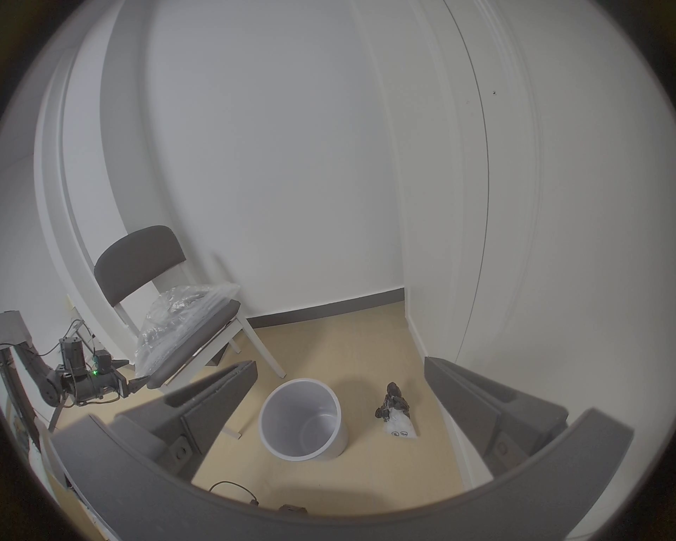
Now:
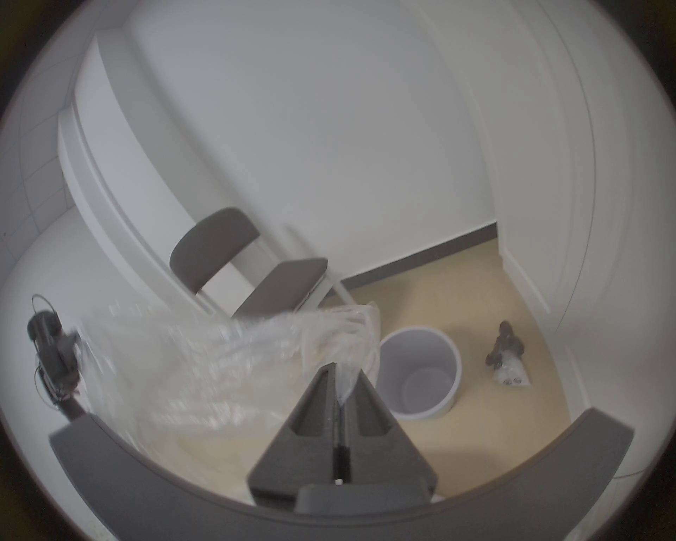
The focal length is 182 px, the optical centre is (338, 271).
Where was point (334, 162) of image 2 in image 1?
[270, 207]
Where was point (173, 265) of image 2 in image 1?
[96, 271]
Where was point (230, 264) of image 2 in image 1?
[151, 283]
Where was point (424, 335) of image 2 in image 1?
[315, 387]
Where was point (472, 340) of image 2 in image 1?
[368, 392]
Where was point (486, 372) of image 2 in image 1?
[377, 423]
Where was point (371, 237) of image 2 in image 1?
[292, 282]
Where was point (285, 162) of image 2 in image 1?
[226, 194]
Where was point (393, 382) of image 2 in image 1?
[289, 424]
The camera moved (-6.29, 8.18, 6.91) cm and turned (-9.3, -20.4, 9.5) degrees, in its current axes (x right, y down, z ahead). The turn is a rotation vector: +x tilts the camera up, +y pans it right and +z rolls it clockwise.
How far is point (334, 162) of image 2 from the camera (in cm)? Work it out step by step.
Match in image 1: (270, 207)
Lens distortion: too large to triangulate
Estimated depth: about 69.1 cm
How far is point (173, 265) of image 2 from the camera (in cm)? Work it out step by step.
Match in image 1: (96, 271)
Lens distortion: too large to triangulate
Estimated depth: about 55.5 cm
